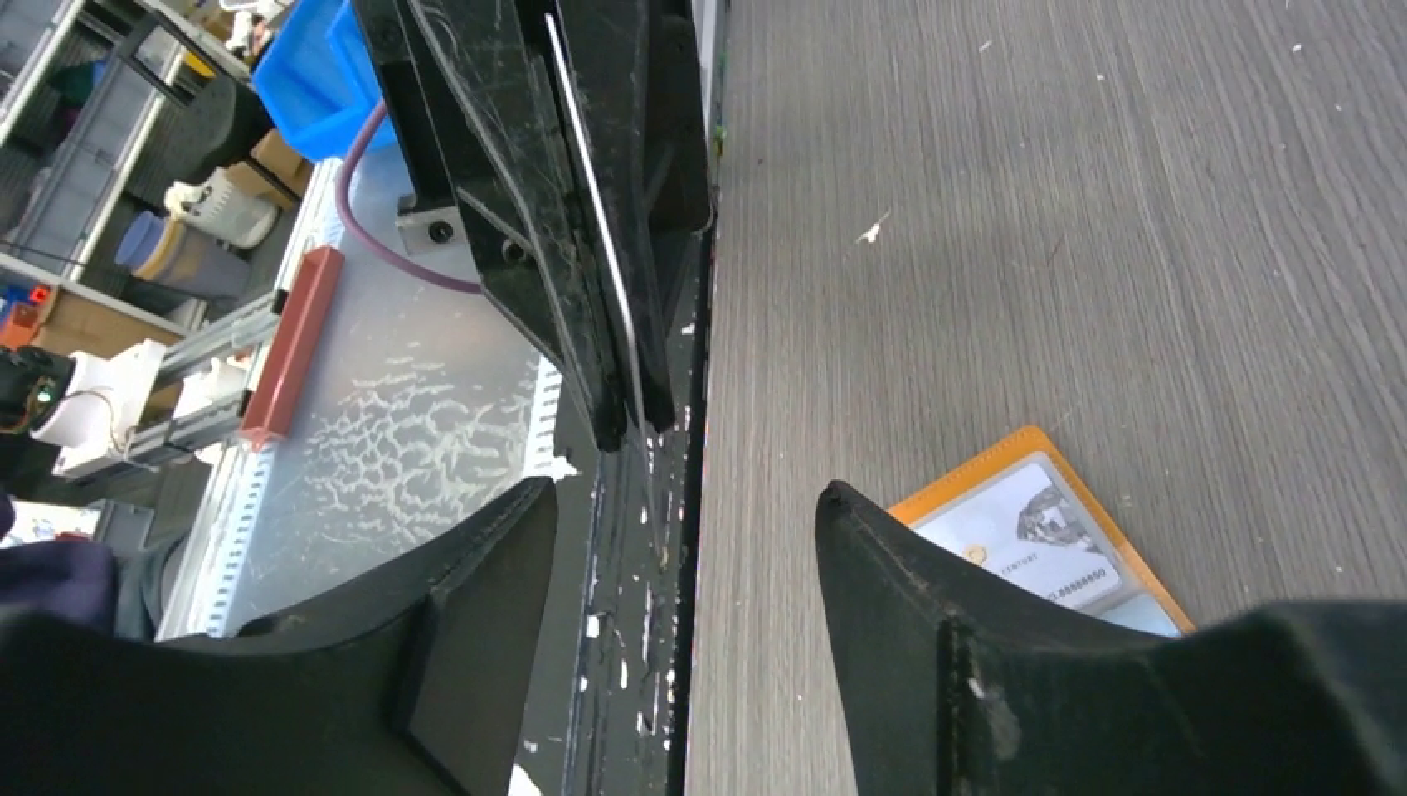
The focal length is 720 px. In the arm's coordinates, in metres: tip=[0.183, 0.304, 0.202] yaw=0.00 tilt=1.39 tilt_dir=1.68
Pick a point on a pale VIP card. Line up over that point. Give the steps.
Pale VIP card: at (1017, 529)
Where the gripper would land: (923, 637)
Error right in the picture ≈ 0.045 m
Error up in the picture ≈ 0.034 m
Picture right, in the arm's axes = (cos(yaw), sin(yaw)) = (cos(0.00), sin(0.00)) = (1.000, 0.000)
Picture up, in the arm's axes = (-sin(yaw), cos(yaw)) = (0.000, 1.000)
Move = error right × picture right + error up × picture up = 0.045 × (1.000, 0.000) + 0.034 × (0.000, 1.000) = (0.045, 0.034) m
Target = tip + move = (0.183, 0.304) + (0.045, 0.034) = (0.228, 0.338) m
Length of the move = √(0.045² + 0.034²) = 0.056 m
Lined up to begin with (within 0.02 m)? 0.056 ≥ 0.02, so no
